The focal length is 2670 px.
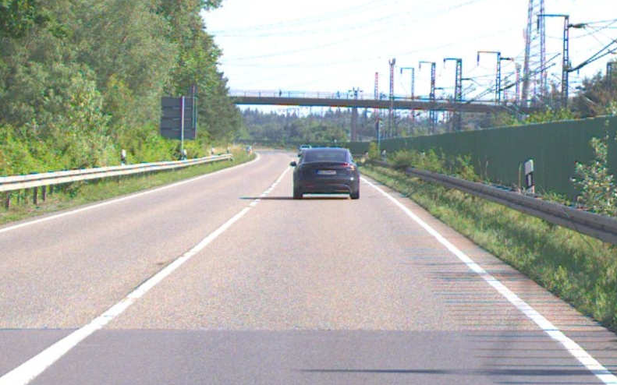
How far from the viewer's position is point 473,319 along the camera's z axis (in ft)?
74.2

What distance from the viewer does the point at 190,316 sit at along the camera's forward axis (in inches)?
902

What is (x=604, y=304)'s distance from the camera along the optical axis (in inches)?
960

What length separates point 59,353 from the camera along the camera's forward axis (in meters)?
18.8

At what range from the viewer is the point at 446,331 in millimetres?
21070

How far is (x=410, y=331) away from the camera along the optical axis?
21003 mm

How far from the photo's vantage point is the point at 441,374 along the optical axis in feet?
57.0

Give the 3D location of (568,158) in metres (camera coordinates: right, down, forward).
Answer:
(4.24, -0.55, 43.48)

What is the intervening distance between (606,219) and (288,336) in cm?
1407

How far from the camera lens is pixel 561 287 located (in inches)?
1072

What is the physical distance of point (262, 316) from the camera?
911 inches

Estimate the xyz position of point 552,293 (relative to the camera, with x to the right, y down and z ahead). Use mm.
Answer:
(2406, 991, 26259)

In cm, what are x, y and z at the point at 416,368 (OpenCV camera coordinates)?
(71, 116, 1775)
